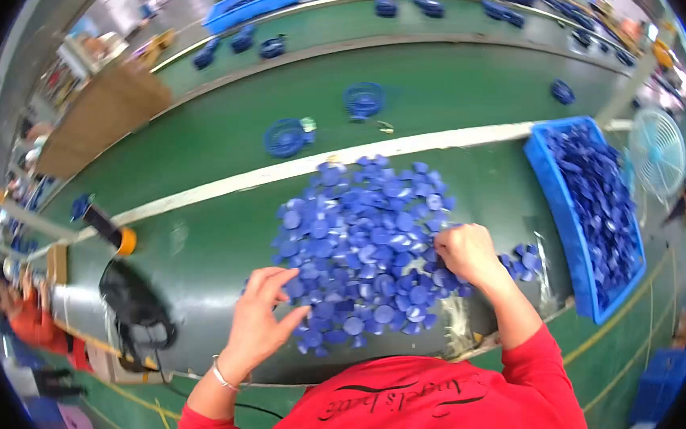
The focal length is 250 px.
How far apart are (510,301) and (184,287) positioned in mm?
599

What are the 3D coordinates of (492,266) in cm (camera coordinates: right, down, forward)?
(20.5, 7.4, 29.0)

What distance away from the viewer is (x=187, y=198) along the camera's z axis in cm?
48.6

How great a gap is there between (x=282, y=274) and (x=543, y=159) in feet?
1.707

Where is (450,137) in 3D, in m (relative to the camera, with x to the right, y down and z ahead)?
(0.219, -0.155, 0.447)

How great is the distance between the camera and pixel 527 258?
365 millimetres

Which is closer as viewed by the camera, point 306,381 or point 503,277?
point 503,277

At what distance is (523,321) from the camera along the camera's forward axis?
269 millimetres

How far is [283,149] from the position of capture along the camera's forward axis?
1.575 ft

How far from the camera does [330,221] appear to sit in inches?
16.11

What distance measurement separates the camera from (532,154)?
0.399 meters

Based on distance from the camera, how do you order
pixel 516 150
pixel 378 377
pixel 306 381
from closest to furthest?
1. pixel 378 377
2. pixel 306 381
3. pixel 516 150

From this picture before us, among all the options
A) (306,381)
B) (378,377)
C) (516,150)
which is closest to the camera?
(378,377)

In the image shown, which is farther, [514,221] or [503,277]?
[514,221]

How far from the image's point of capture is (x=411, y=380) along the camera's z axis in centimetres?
25.0

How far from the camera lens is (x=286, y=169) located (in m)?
0.462

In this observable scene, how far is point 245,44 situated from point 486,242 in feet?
2.925

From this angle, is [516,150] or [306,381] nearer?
[306,381]

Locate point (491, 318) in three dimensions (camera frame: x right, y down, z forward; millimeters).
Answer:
(261, 187, 351)

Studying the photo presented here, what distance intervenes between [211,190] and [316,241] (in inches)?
10.55

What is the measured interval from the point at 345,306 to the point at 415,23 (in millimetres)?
877

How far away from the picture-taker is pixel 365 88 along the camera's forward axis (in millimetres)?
496

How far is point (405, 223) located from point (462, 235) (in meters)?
0.103
